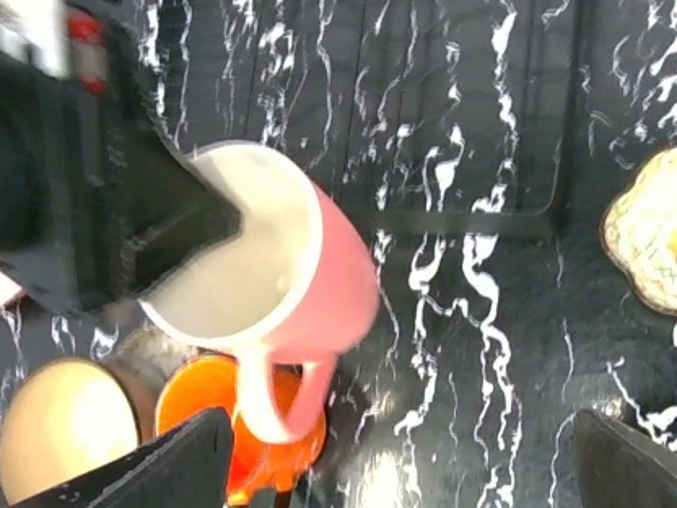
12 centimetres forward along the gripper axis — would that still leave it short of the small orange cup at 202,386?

yes

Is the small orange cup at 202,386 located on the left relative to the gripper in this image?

yes

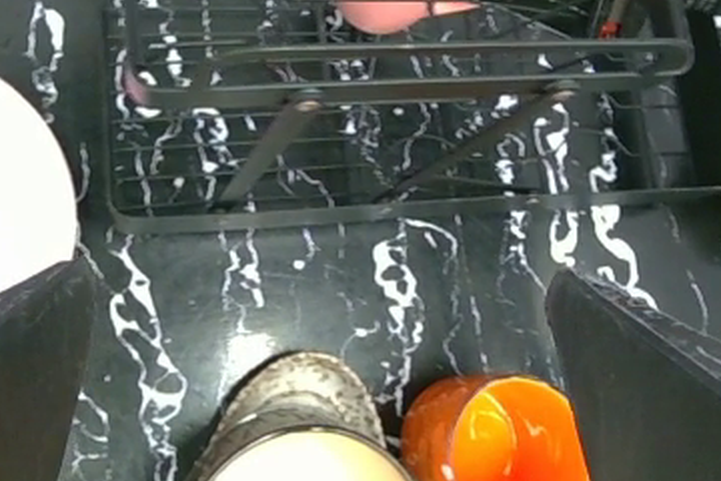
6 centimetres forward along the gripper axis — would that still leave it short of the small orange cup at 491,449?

yes

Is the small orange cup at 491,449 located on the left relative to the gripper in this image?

no

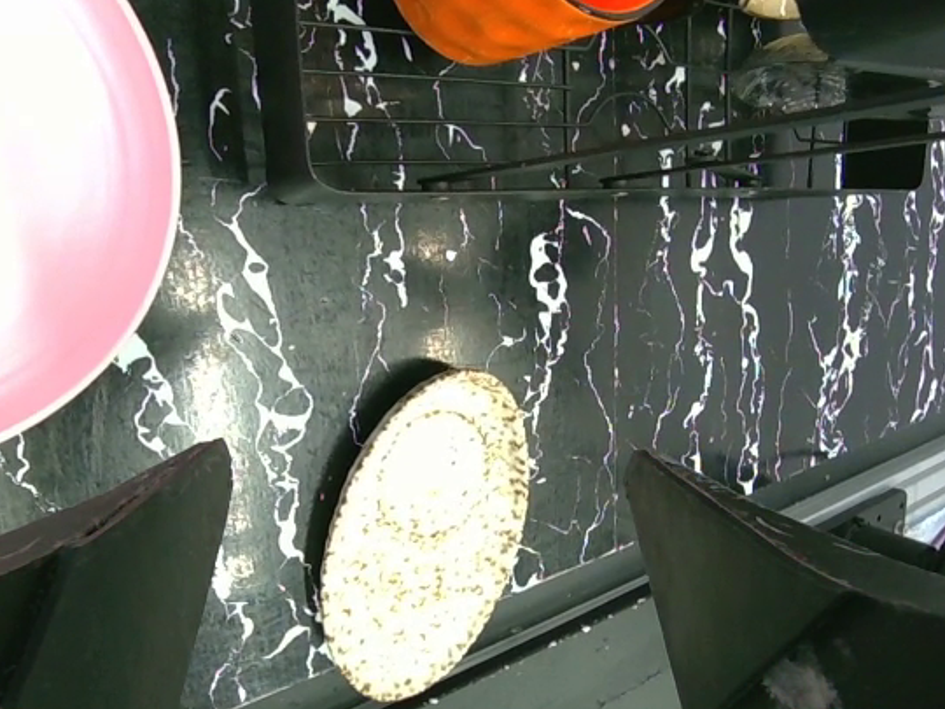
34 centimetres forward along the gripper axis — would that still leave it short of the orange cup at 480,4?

no

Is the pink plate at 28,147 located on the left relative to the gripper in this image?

yes

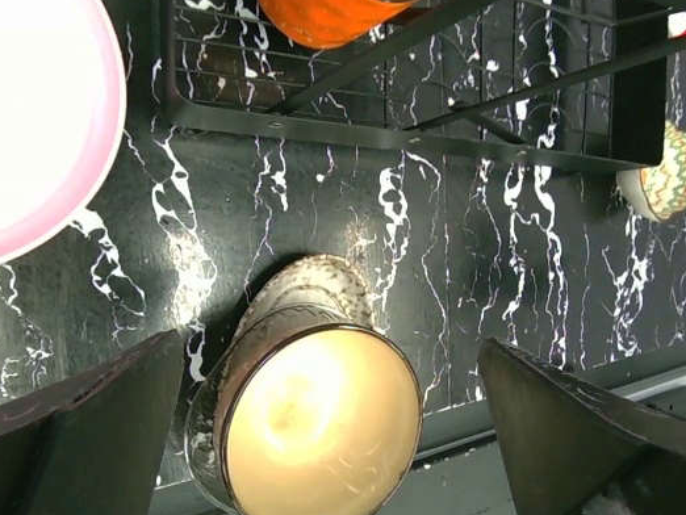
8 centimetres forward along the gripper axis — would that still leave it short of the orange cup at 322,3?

yes

